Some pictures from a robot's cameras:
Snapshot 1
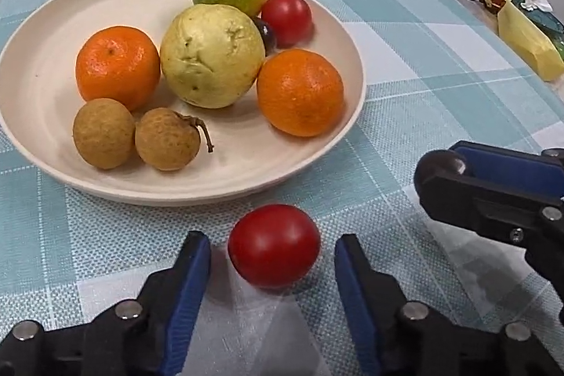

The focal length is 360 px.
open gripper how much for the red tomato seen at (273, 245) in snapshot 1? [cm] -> roughly 3.0 cm
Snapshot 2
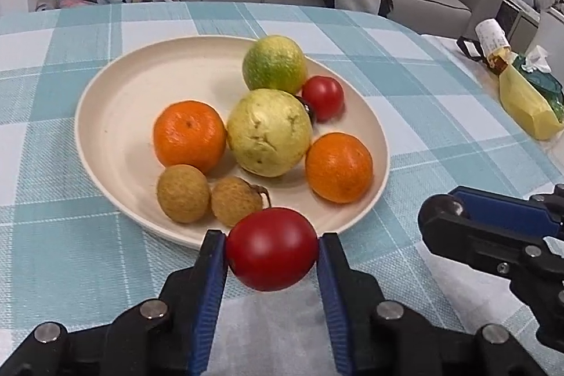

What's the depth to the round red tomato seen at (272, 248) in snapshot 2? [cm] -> roughly 10.9 cm
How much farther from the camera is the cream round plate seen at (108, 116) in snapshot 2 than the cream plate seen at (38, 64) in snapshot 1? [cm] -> 4.6 cm
